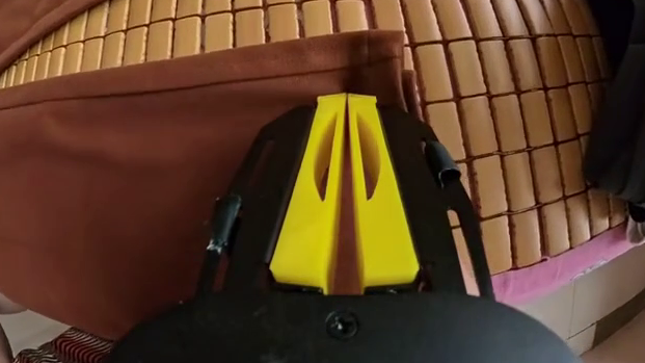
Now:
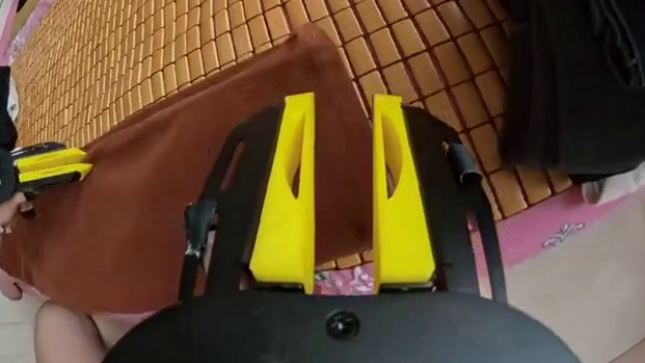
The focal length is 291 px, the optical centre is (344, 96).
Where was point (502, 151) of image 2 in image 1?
[587, 173]
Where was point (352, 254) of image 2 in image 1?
hidden
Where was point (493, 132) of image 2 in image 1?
[579, 151]
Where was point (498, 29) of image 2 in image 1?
[587, 42]
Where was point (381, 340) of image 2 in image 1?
on the gripper
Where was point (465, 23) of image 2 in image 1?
[565, 22]
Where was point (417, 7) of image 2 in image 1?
out of view
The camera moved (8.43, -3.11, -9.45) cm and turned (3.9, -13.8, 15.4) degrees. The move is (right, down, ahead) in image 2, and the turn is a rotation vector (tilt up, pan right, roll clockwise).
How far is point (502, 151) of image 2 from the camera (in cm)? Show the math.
Match in image 1: (587, 173)
Lens distortion: too large to triangulate
Estimated depth ≈ 19.6 cm
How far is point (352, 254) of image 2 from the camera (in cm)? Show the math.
Match in image 1: hidden, so can't triangulate
Estimated depth ≈ 21.7 cm
